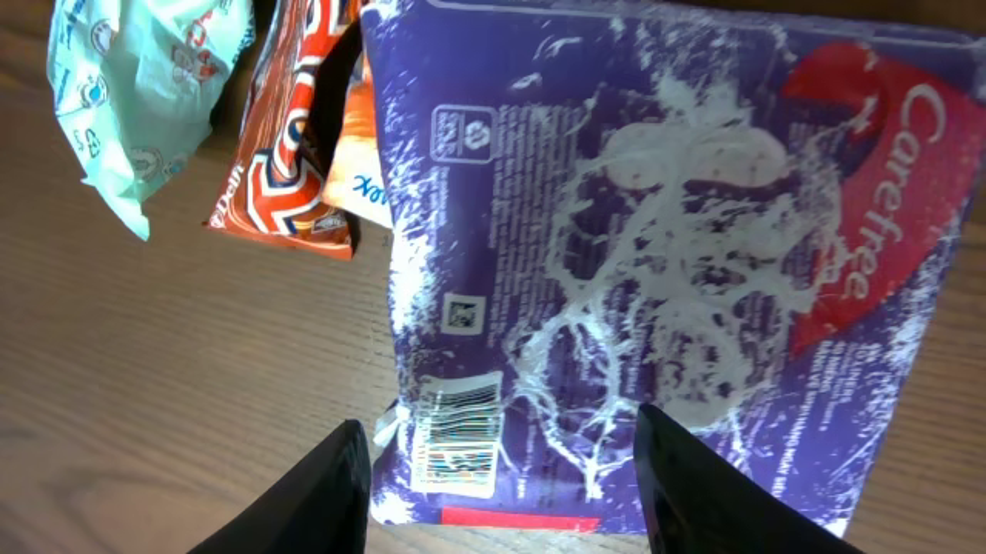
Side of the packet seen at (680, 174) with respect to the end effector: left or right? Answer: Right
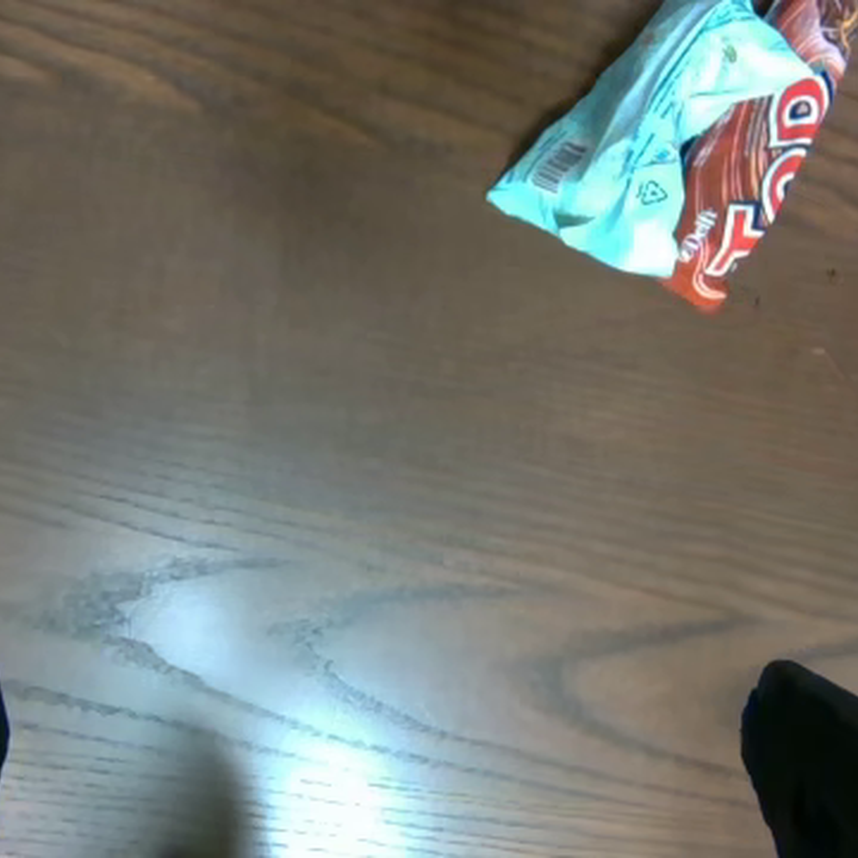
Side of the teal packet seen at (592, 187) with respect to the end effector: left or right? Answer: Right
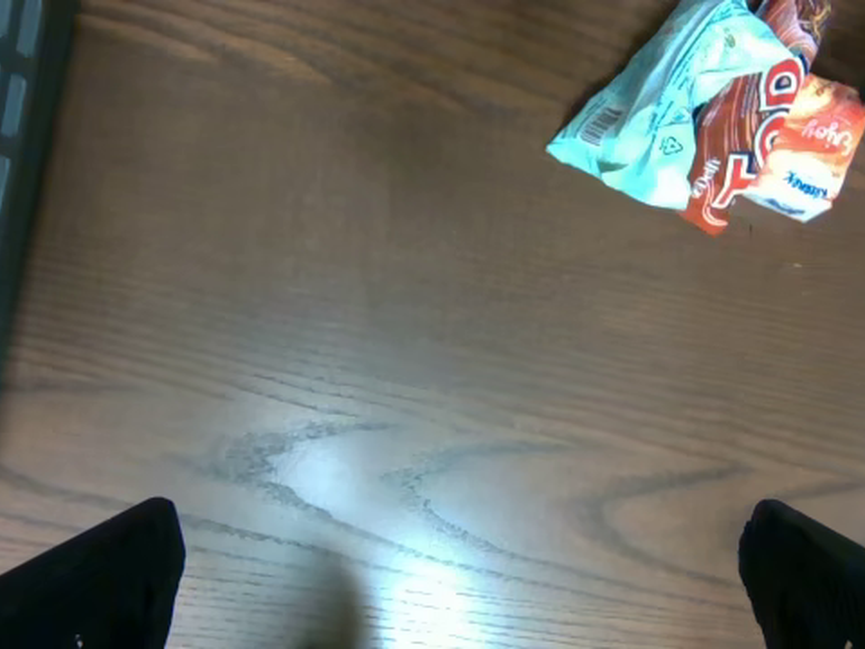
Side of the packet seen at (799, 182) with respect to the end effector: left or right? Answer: Right
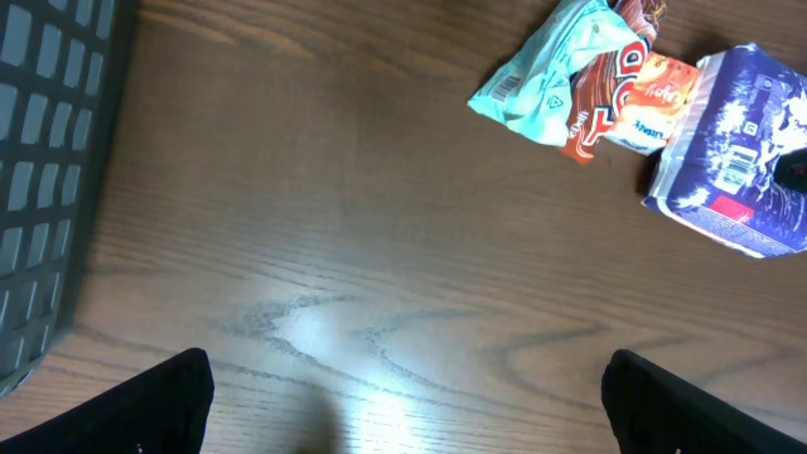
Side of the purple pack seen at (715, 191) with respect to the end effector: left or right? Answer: Right
